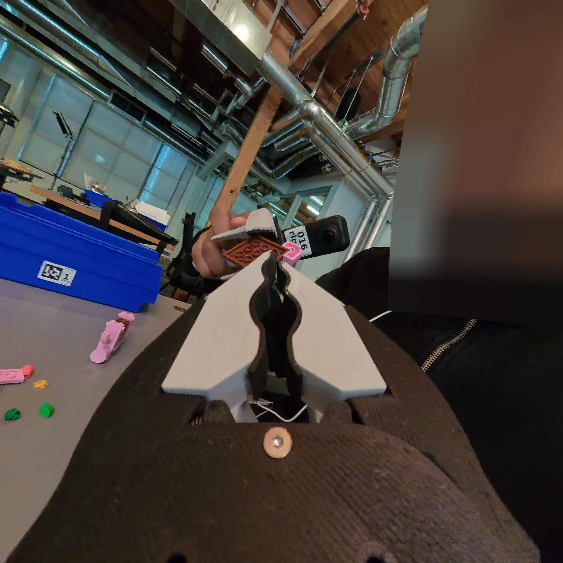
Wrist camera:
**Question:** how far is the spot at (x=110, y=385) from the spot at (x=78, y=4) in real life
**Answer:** Estimated: 5.32 metres.

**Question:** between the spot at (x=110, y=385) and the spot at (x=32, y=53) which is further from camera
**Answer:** Farther: the spot at (x=32, y=53)

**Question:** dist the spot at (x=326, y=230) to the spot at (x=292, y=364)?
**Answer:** About 0.24 metres.

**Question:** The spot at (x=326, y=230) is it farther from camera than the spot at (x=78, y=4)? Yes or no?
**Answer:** no

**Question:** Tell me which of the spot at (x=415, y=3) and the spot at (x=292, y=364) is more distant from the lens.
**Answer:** The spot at (x=415, y=3) sits farther back.

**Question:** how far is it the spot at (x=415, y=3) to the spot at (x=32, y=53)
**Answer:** Estimated: 6.57 metres.

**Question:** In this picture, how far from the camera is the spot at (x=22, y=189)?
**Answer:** Maybe 4.35 metres.

